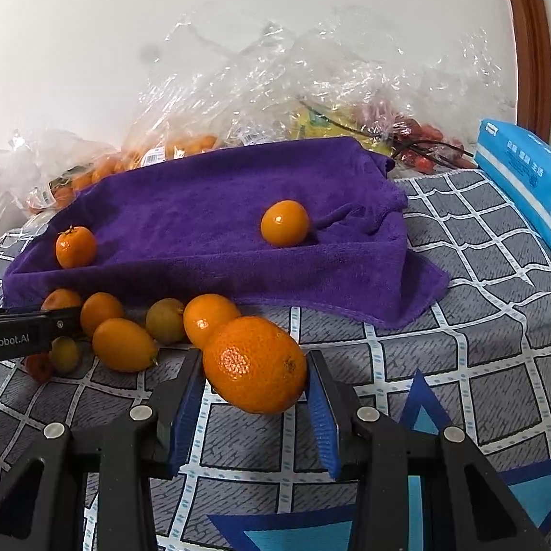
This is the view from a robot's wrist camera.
Which one is farther, camera-wise: the tangerine at [255, 371] or the purple towel at [201, 224]?
=> Probably the purple towel.
With the gripper opened to 17mm, will the tangerine at [255, 371] fit between the fingers?
=> no
